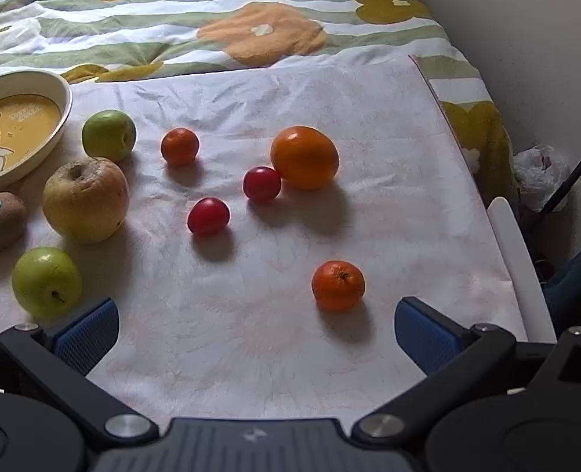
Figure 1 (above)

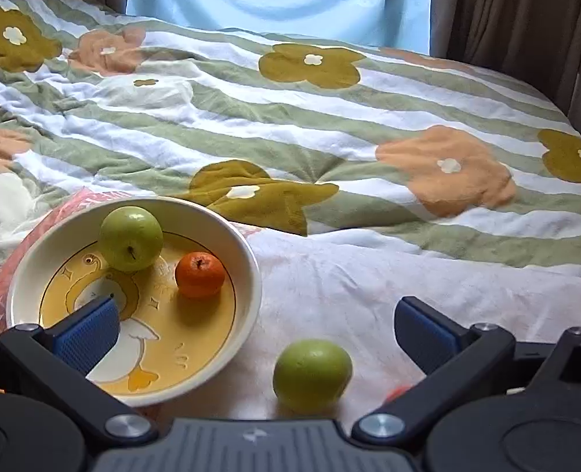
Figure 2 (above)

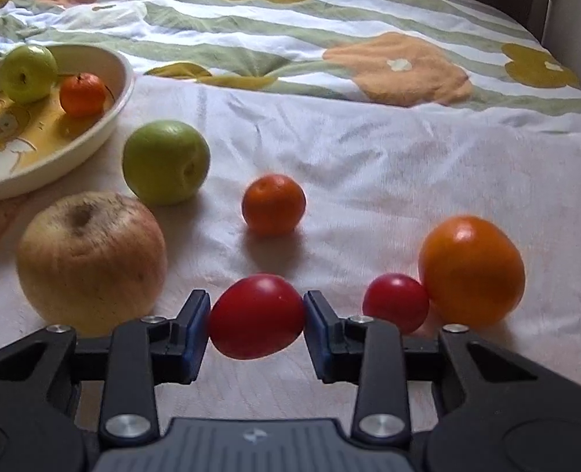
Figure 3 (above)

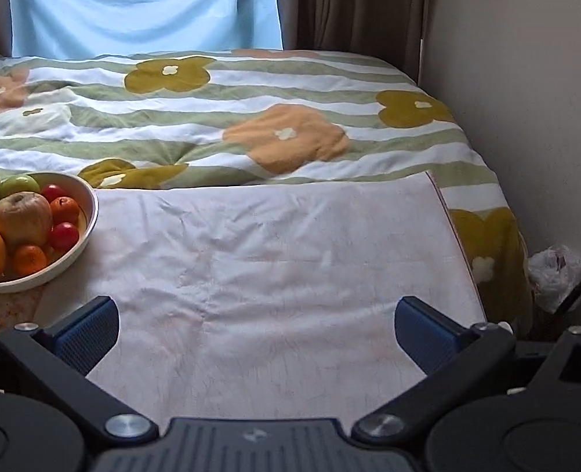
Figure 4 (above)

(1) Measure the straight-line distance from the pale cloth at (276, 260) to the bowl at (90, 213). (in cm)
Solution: 22.2 centimeters.
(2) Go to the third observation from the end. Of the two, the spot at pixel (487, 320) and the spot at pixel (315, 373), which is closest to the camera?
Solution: The spot at pixel (315, 373).
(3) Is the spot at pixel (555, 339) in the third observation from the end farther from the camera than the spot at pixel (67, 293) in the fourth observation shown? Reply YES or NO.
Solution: NO.
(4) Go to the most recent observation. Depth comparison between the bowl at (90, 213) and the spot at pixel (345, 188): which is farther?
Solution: The spot at pixel (345, 188).
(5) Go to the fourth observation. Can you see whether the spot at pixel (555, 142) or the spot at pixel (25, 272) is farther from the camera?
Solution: The spot at pixel (555, 142).
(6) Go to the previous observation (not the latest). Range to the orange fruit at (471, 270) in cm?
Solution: 19.7 centimeters.
